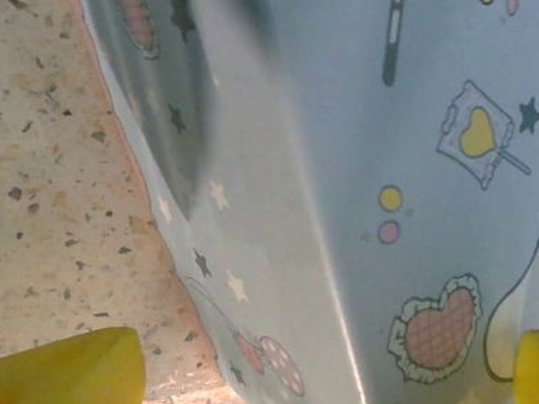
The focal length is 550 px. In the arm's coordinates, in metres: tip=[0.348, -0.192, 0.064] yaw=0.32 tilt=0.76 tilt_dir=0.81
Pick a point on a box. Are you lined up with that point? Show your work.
Box: at (434, 100)
Going straight down, the gripper lands at: (326, 358)
Gap right in the image ≈ -0.001 m
Gap up in the image ≈ 0.044 m
Image right, in the arm's axes = (cos(yaw), sin(yaw)) = (cos(0.32), sin(0.32)) = (0.949, 0.315)
Image up, in the arm's axes = (-sin(yaw), cos(yaw)) = (-0.315, 0.949)
Move = gap right * image right + gap up * image up = -0.001 * (0.949, 0.315) + 0.044 * (-0.315, 0.949) = (-0.015, 0.041) m
Goal = tip + move = (0.348, -0.192) + (-0.015, 0.041) = (0.333, -0.151) m
Length of the move = sqrt((-0.015)^2 + 0.041^2) = 0.044 m
Lined up (within 0.02 m)? 0.044 >= 0.02, so no
